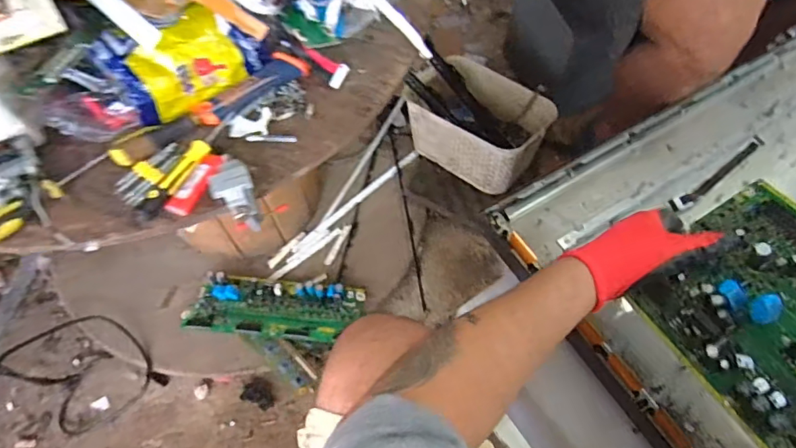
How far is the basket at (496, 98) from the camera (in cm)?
106.4
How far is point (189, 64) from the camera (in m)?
0.479
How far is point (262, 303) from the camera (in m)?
0.888
